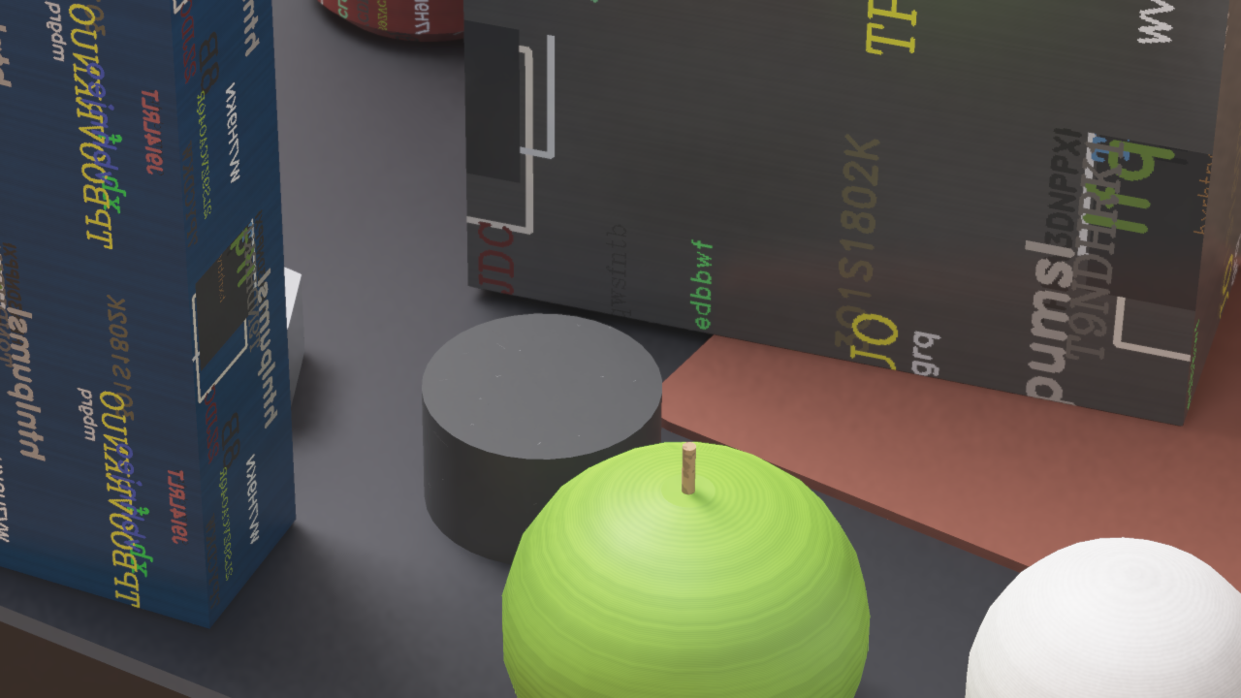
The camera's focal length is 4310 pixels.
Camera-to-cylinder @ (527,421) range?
It's about 85.5 cm away.

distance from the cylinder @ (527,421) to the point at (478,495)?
Close to 1.8 cm.

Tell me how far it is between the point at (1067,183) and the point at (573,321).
roughly 10.4 cm

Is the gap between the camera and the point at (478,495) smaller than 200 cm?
yes

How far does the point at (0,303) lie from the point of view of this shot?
About 81.7 cm.

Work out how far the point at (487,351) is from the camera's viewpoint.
The depth is 87.3 cm.

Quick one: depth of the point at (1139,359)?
Looks like 88.8 cm.

